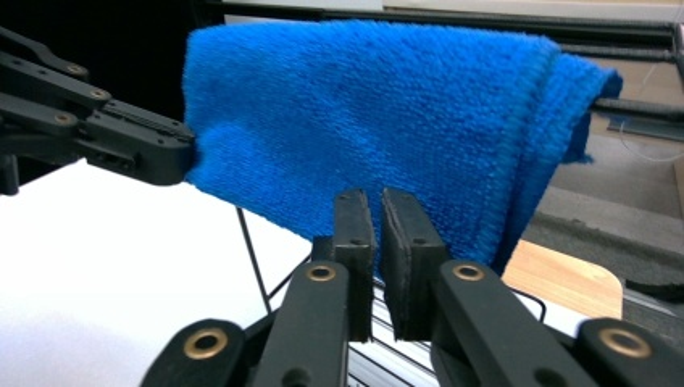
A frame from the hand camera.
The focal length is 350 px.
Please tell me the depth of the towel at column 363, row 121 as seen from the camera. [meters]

0.130m.

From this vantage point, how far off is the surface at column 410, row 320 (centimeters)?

8.0cm.

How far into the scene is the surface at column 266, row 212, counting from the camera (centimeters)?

15.6cm.

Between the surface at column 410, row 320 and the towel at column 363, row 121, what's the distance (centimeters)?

7.5cm.

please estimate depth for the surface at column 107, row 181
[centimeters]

56.2cm.

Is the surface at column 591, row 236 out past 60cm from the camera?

Yes.

